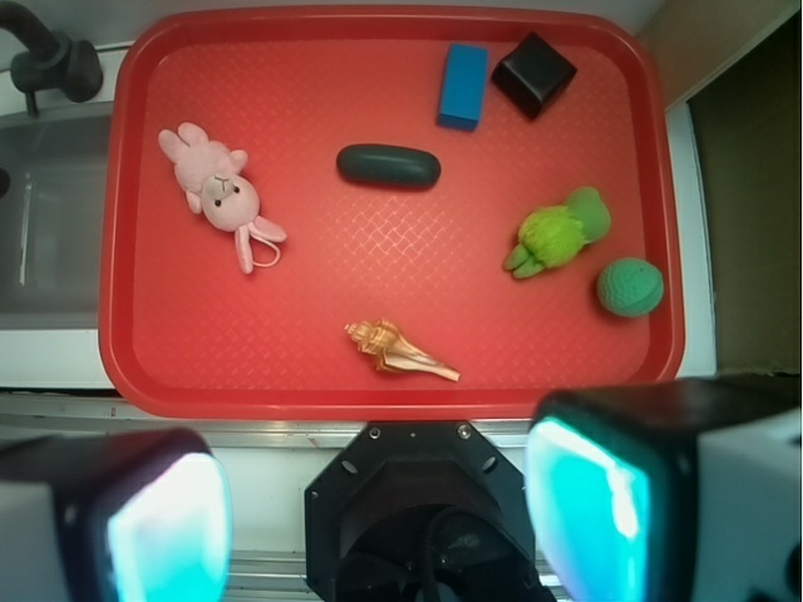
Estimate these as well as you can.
Looking from the camera, on which side of the blue block at (462,87) would you find the teal ball, right or left? Return JSON.

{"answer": "right"}

Would a gripper moving from the pink bunny to the seashell need to go rightward in the frame? Return JSON.

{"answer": "yes"}

Is the seashell's pixel column index in the image lower than the black block at (533,74)'s? Return JSON.

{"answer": "yes"}

Exchanging the blue block at (462,87) with the teal ball, does the blue block at (462,87) travel toward the image's left or right side? Return JSON.

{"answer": "right"}

If this photo were printed on thin paper, held up to a light and viewed from the back, on which side would the pink bunny be: left or right? Return JSON.

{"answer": "right"}

Rotate this image 180 degrees: would the blue block at (462,87) then appear lower than the pink bunny? Return JSON.

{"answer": "yes"}

